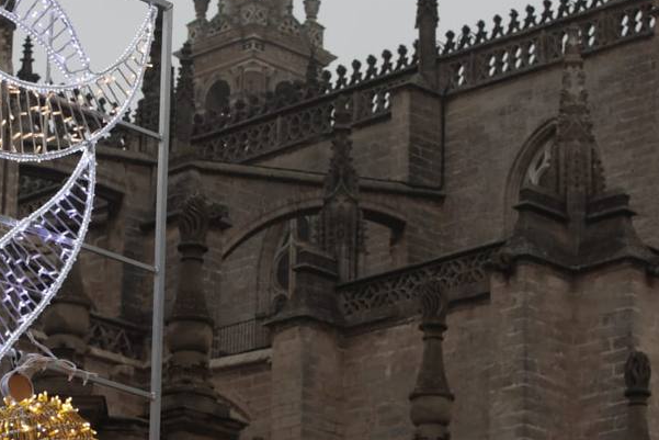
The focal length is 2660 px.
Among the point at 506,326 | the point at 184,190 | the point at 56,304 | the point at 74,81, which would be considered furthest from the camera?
the point at 184,190

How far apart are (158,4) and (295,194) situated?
82.4 ft

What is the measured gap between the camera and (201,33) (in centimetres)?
7528

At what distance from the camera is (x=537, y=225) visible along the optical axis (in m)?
33.2

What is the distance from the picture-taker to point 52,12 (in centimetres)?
1644

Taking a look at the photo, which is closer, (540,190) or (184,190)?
(540,190)

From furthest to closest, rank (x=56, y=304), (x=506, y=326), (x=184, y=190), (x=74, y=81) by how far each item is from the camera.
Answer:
(x=184, y=190)
(x=506, y=326)
(x=56, y=304)
(x=74, y=81)

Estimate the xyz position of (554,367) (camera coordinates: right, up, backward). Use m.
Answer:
(2.75, -1.80, -32.68)

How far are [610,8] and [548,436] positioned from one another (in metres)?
12.0

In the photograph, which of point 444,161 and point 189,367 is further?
point 444,161

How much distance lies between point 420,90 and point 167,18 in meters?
27.4

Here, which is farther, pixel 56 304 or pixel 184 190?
pixel 184 190

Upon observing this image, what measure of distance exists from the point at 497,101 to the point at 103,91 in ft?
89.8

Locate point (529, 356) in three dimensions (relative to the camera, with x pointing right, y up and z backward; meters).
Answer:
(2.41, -1.64, -32.23)

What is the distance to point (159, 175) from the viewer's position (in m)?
16.6

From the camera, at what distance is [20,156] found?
633 inches

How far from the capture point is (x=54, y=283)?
650 inches

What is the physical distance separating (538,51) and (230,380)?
979 cm

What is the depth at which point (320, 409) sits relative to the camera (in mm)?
34126

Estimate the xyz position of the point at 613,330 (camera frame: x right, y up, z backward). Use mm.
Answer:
(3474, -1356, -32713)

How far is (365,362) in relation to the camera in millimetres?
34399

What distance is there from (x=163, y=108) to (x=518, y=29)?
27610 mm

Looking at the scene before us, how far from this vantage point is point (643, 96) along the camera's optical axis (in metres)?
41.2
